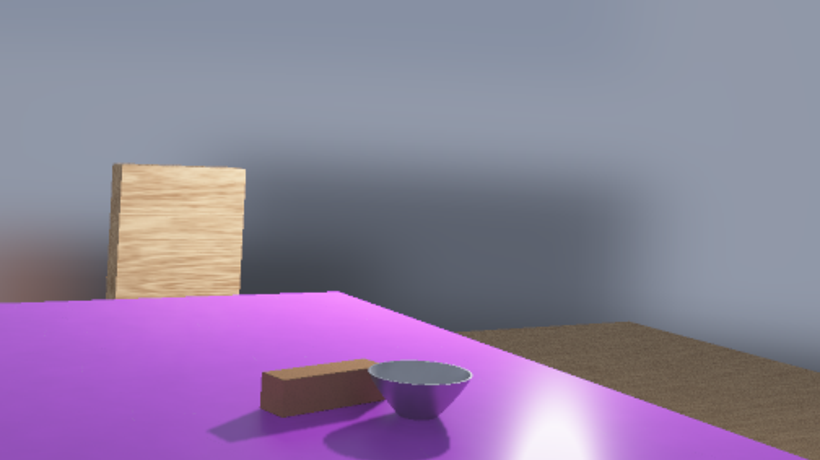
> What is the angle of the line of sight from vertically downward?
85°
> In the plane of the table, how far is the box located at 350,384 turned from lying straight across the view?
41°
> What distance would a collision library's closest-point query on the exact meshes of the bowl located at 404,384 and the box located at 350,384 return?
10 mm
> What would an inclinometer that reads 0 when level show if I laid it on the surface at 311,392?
90°
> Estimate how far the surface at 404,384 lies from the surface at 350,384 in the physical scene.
97 mm
